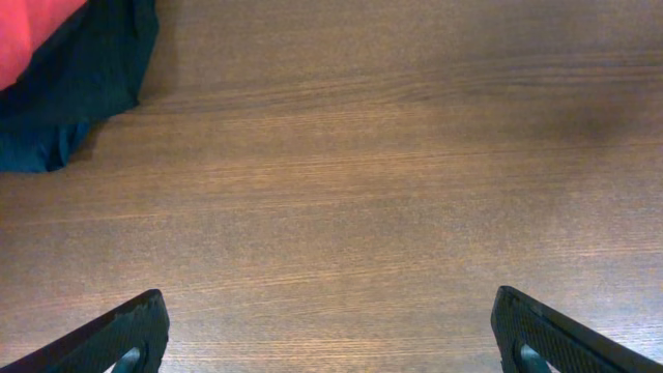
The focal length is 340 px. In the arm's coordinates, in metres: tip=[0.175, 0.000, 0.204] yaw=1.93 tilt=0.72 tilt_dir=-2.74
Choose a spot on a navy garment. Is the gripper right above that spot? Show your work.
Navy garment: at (77, 87)
Going straight down, the gripper lands at: (339, 287)
Gap right in the image ~ -0.249 m
Gap up in the image ~ 0.179 m
Image right, in the arm's axes = (cos(yaw), sin(yaw)) = (cos(1.93), sin(1.93)) = (-0.352, 0.936)
Image up, in the arm's axes = (-sin(yaw), cos(yaw)) = (-0.936, -0.352)
Move = gap right * image right + gap up * image up = -0.249 * (-0.352, 0.936) + 0.179 * (-0.936, -0.352) = (-0.080, -0.296) m
Goal = tip + move = (0.175, 0.000) + (-0.080, -0.296) = (0.095, -0.296) m
Length of the move = sqrt((-0.080)**2 + (-0.296)**2) = 0.307 m
Lined up (within 0.02 m)? 0.307 >= 0.02, so no
